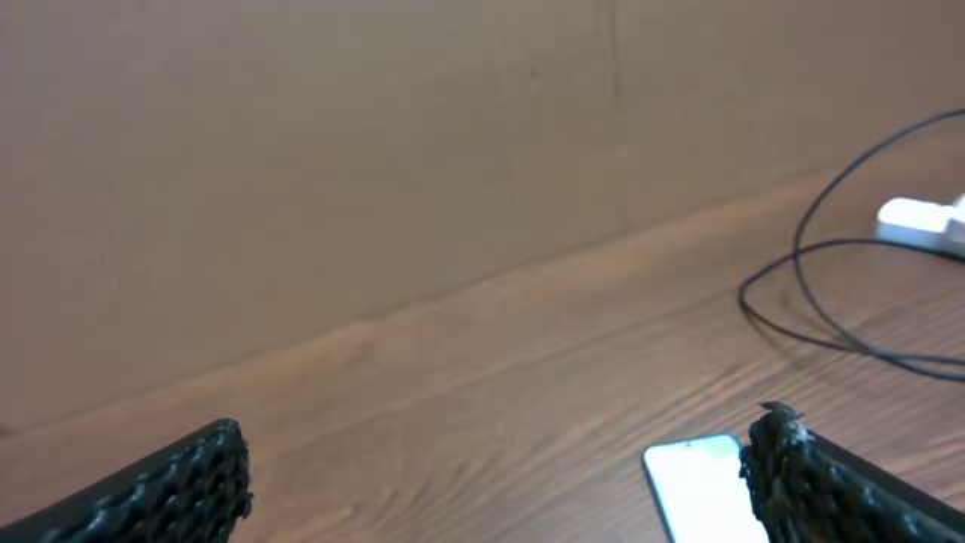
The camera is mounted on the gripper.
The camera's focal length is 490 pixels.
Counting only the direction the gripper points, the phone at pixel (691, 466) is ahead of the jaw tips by 0.204 m.
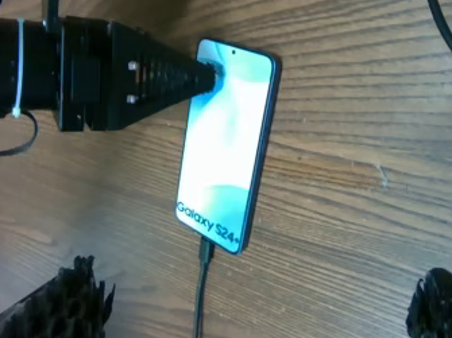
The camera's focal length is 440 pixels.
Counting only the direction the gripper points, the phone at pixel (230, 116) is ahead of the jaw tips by 0.234 m.
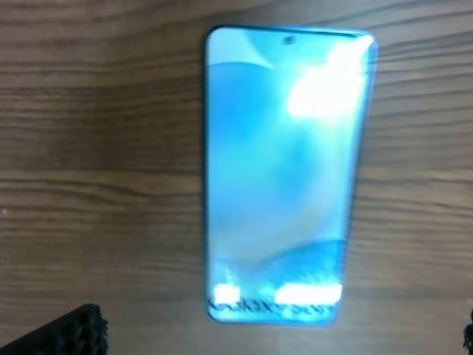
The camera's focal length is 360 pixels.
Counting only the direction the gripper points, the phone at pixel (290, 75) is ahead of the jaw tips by 0.099 m.
